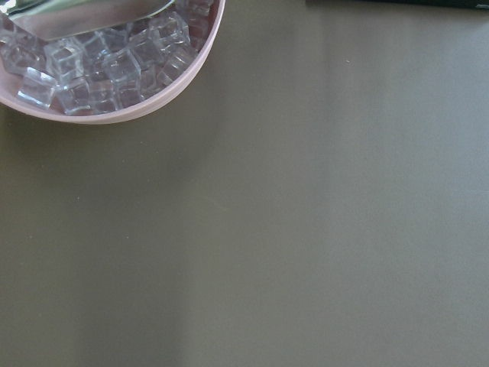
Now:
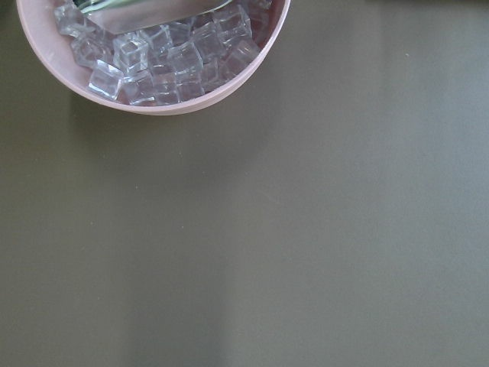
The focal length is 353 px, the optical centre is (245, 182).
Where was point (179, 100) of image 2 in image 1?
[116, 108]
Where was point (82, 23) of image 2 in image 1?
[11, 29]
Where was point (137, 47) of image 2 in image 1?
[71, 53]
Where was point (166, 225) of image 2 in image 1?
[110, 236]
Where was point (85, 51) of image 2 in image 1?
[15, 58]
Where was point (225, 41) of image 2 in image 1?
[163, 48]
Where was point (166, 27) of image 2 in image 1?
[101, 33]
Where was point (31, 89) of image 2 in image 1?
out of view
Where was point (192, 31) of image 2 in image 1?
[129, 38]
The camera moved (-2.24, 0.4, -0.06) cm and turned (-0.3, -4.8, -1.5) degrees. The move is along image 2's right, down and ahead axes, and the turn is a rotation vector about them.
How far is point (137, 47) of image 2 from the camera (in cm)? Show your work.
Same point in image 1: (71, 53)
Lens distortion: small
Without the rotation = (71, 53) rotated by (0.3, 4.8, 1.5) degrees = (109, 52)
Parallax in x = 109 − 137 = -28 px
Pixels from centre = 109 − 245 = -136 px
Depth = (focal length × move right − pixels from centre × move ahead) ÷ parallax = (353 × (-2.24) − (-136) × (-0.06)) ÷ (-28) = (-790.72 − 8.16) ÷ (-28) = -798.88 ÷ (-28) = 28.5 cm
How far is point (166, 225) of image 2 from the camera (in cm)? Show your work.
Same point in image 1: (110, 236)
Lens distortion: small
Without the rotation = (110, 236) rotated by (0.3, 4.8, 1.5) degrees = (142, 230)
Parallax in x = 142 − 166 = -24 px
Pixels from centre = 142 − 245 = -103 px
Depth = (focal length × move right − pixels from centre × move ahead) ÷ parallax = (353 × (-2.24) − (-103) × (-0.06)) ÷ (-24) = (-790.72 − 6.18) ÷ (-24) = -796.9 ÷ (-24) = 33.2 cm
